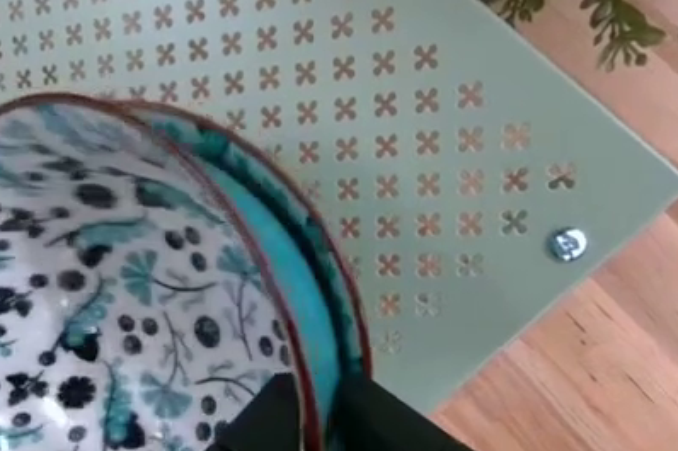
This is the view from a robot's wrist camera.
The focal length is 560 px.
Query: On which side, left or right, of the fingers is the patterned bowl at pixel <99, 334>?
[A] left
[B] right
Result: A
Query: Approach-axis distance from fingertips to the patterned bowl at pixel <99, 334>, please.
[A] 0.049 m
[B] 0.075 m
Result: A
